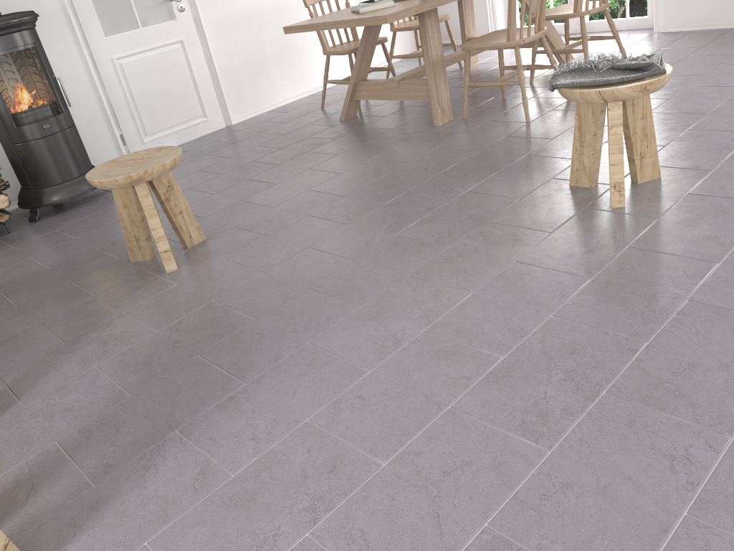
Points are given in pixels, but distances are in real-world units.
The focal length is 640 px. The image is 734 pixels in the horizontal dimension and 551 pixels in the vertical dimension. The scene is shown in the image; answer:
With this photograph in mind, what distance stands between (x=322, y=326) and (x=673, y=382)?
1106mm

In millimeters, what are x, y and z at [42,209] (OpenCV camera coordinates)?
(-2201, -450, 4313)

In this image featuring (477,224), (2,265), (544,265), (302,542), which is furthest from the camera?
(2,265)

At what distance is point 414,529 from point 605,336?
0.83 meters

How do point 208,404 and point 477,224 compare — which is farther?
point 477,224

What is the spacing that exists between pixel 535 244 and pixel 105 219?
2625mm

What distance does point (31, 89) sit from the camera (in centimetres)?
386

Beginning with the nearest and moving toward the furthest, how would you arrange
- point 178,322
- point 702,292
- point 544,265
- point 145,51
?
point 702,292 < point 544,265 < point 178,322 < point 145,51

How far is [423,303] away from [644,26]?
15.2 feet

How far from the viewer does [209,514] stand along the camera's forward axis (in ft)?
5.00

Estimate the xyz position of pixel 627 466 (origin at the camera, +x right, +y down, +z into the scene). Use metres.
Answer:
(0.57, 0.42, 1.40)

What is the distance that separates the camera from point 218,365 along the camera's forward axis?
2.11 metres

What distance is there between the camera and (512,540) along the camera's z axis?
51.0 inches

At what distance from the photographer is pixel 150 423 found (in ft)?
6.22

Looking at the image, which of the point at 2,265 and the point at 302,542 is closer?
the point at 302,542

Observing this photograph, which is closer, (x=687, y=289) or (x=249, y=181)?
(x=687, y=289)

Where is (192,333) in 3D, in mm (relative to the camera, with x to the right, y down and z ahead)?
(-643, 212, 2340)

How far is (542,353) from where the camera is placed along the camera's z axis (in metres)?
1.81

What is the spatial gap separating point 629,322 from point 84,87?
166 inches

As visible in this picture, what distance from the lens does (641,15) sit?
5.56 metres

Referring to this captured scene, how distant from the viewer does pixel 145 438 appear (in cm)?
184

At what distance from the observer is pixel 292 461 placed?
1628 millimetres

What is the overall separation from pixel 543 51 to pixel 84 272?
3.35 m
